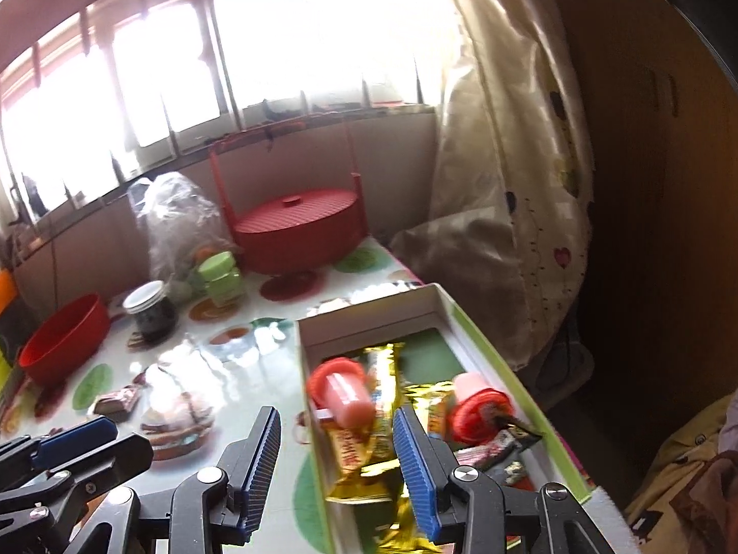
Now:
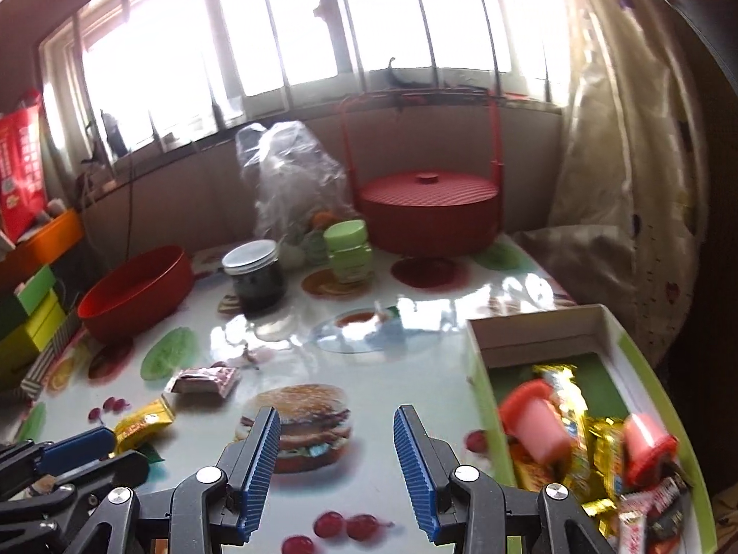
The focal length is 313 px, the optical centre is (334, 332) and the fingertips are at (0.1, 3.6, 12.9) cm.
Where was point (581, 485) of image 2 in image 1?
[385, 442]
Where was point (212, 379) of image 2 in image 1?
[118, 398]
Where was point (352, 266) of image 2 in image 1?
[225, 291]
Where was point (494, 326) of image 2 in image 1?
[324, 321]
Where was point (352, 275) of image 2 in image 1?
[225, 300]
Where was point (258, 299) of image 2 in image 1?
[155, 332]
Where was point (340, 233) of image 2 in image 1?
[210, 265]
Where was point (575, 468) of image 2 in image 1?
[377, 428]
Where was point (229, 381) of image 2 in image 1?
[132, 398]
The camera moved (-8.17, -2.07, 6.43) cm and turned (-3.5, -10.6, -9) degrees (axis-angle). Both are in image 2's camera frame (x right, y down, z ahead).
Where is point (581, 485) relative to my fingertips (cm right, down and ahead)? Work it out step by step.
Match in image 1: (385, 442)
Lens distortion: too large to triangulate
Depth ≈ 11.8 cm
Right of the camera ≈ 13.9 cm
Down from the camera ≈ 8.6 cm
Offset = (right, down, depth) − fingertips = (13.9, 8.6, 11.8) − (0.1, 3.6, 12.9) = (13.8, 5.0, -1.1) cm
Between the fingers? no
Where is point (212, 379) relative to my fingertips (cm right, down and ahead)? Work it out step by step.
Match in image 1: (118, 398)
Lens distortion: too large to triangulate
Depth ≈ 26.3 cm
Right of the camera ≈ -10.8 cm
Down from the camera ≈ 4.2 cm
Offset = (right, down, depth) − fingertips = (-10.8, 4.2, 26.3) − (0.1, 3.6, 12.9) = (-10.9, 0.6, 13.4) cm
Between the fingers? no
